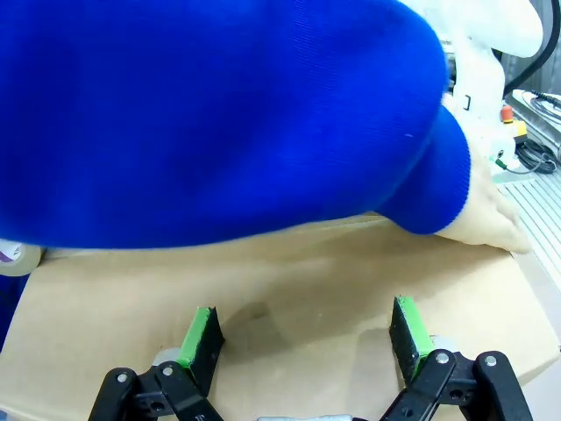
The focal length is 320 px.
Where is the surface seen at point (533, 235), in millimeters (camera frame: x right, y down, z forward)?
(485, 39, 474)

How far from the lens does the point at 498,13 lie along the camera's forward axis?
37.8 centimetres

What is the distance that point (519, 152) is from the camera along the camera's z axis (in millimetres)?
656

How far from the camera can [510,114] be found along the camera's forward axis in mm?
656

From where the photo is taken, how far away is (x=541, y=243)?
1.499ft

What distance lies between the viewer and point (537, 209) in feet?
1.709

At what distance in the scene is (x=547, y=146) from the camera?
655mm

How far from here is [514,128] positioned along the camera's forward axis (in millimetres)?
643

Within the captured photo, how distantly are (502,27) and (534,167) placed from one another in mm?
399

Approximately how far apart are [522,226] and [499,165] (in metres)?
0.160

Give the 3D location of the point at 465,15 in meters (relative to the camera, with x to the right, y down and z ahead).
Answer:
(0.354, -0.381, 0.449)

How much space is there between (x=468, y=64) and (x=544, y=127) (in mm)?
452

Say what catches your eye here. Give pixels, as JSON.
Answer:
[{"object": "blue sleeve", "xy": [218, 115]}]

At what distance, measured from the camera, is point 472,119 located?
0.556 metres
